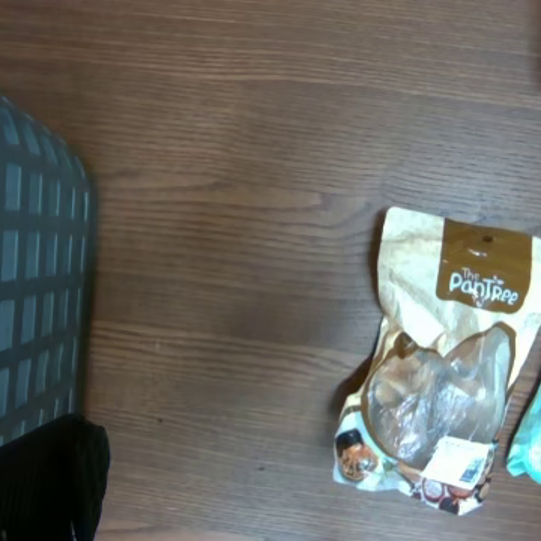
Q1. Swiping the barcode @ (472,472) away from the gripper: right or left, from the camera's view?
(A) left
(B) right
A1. (B)

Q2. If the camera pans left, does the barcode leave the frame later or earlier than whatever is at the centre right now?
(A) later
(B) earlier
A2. (B)

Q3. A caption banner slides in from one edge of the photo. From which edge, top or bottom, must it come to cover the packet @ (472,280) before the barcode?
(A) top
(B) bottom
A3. (A)

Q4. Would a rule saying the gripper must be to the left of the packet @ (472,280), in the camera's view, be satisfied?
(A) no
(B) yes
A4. (B)

